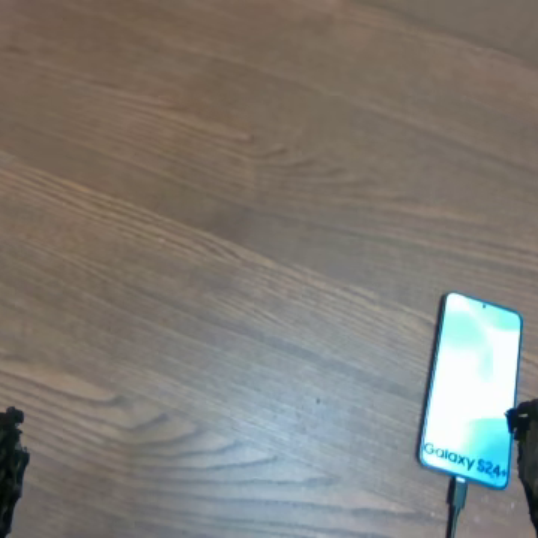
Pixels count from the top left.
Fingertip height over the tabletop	0.30 metres
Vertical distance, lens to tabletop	0.40 metres
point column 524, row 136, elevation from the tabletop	0.00 metres
